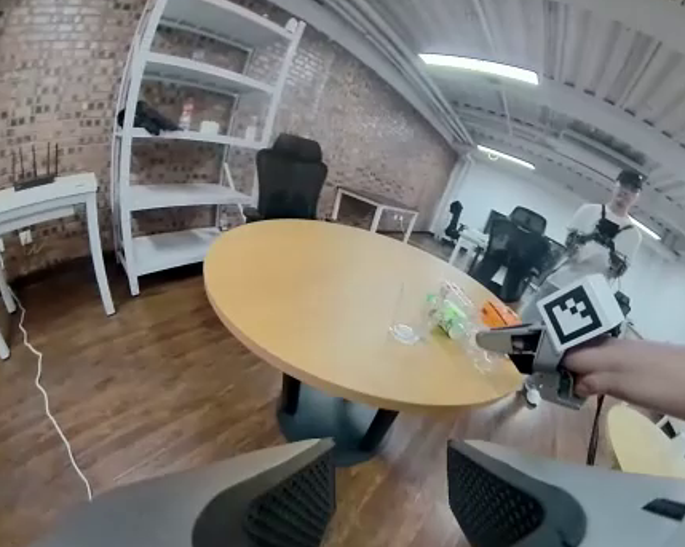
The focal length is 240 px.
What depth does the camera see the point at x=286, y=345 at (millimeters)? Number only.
370
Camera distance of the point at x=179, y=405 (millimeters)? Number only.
895
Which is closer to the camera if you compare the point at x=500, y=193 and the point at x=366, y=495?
point at x=366, y=495
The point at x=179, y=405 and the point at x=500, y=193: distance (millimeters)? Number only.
6435
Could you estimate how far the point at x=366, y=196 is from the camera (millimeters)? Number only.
3197
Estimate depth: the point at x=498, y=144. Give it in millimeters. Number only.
4667
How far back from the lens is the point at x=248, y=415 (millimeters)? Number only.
942
